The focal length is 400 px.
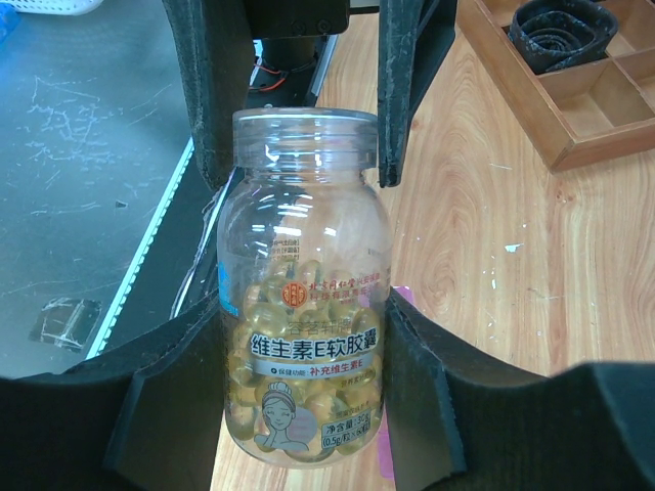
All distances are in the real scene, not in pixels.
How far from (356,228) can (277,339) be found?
34 millimetres

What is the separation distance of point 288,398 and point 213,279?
28.8 cm

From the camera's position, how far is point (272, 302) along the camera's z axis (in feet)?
0.325

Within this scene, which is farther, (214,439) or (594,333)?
(594,333)

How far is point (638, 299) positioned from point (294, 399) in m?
0.368

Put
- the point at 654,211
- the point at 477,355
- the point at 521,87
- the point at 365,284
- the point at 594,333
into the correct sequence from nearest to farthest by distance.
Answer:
the point at 477,355, the point at 365,284, the point at 594,333, the point at 654,211, the point at 521,87

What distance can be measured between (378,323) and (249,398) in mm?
41

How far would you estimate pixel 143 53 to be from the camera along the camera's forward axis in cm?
52.7

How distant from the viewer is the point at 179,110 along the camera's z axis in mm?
473

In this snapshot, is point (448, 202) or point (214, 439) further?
point (448, 202)

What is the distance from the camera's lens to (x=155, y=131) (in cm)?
46.1

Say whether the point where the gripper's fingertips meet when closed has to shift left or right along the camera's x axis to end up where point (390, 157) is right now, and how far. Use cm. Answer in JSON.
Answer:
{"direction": "right", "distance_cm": 2.4}

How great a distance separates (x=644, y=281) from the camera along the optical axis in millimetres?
348

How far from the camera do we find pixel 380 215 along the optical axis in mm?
110

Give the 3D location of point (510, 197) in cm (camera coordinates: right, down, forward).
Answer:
(18.5, -4.5, 39.5)

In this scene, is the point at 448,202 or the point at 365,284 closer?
the point at 365,284

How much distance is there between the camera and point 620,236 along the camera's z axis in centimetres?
36.9

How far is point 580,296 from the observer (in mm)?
346

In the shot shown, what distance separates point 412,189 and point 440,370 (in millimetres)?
351

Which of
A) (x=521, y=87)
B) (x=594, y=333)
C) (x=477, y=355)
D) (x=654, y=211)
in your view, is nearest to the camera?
(x=477, y=355)

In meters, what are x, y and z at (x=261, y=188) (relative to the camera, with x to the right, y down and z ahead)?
(-0.016, -0.014, 0.100)

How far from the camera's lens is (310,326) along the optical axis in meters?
0.100

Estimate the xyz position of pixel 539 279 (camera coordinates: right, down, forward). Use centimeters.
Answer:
(19.4, 3.3, 35.5)

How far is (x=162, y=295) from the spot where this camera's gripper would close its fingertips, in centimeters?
26.7

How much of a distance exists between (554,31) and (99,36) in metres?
0.581

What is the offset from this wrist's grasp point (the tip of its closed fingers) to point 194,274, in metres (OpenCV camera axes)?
(-0.117, 0.011, 0.230)

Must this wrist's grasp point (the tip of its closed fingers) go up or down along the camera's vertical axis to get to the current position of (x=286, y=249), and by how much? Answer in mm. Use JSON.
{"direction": "up", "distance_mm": 18}
